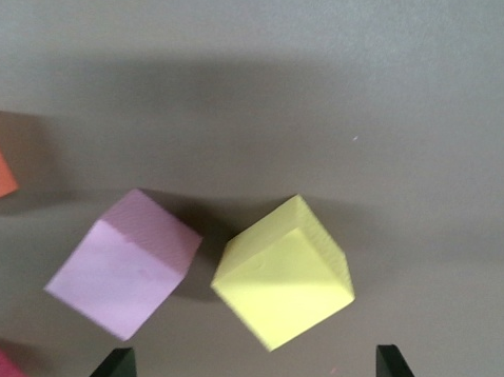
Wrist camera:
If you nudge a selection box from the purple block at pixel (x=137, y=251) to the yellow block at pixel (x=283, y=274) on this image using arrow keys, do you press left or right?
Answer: right
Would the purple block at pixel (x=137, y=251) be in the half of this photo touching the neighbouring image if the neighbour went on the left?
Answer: yes
